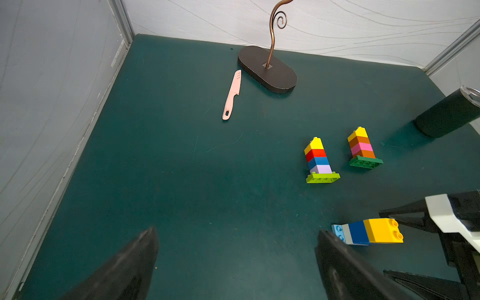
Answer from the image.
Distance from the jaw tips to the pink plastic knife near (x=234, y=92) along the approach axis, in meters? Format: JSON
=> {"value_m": 0.436}
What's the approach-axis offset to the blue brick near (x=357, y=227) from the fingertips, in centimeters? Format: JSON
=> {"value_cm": 14.1}
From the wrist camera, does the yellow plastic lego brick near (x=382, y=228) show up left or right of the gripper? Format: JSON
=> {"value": "right"}
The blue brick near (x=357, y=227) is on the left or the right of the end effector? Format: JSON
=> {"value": "right"}
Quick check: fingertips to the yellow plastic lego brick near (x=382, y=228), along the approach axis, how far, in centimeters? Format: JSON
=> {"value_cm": 11.7}
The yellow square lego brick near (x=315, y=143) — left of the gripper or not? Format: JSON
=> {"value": false}
